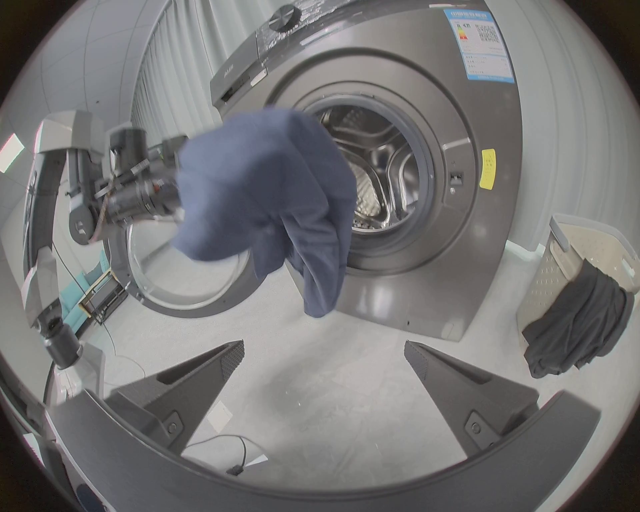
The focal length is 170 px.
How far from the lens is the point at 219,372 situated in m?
0.068

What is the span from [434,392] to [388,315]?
1.473ft

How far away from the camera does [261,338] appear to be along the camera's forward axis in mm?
637

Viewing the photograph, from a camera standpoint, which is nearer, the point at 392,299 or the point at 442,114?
the point at 442,114

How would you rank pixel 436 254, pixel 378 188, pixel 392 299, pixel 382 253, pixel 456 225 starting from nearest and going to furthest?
1. pixel 456 225
2. pixel 436 254
3. pixel 382 253
4. pixel 392 299
5. pixel 378 188

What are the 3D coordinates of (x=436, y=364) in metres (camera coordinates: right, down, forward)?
(0.055, 0.052, 0.064)

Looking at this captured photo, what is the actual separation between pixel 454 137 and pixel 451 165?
0.138ft

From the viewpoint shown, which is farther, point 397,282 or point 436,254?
point 397,282

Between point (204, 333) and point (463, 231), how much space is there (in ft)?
3.441

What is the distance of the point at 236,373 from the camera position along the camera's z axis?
523 mm

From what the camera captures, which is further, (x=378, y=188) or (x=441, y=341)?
(x=378, y=188)

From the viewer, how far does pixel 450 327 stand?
36.9 cm

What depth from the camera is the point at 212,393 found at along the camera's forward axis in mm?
60

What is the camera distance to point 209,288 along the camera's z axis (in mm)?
415

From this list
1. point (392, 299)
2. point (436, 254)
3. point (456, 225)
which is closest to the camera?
point (456, 225)

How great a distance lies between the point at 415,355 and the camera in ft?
0.273

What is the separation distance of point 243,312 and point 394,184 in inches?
33.30

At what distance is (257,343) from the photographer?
0.619 m

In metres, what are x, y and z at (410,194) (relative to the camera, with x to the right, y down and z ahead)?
(0.291, -0.197, 0.506)

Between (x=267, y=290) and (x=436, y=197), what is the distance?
0.832 meters

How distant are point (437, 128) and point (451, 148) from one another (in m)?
0.034

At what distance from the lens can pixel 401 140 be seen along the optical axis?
422mm

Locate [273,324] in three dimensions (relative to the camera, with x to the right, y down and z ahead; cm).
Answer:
(-19.3, 28.7, 68.0)
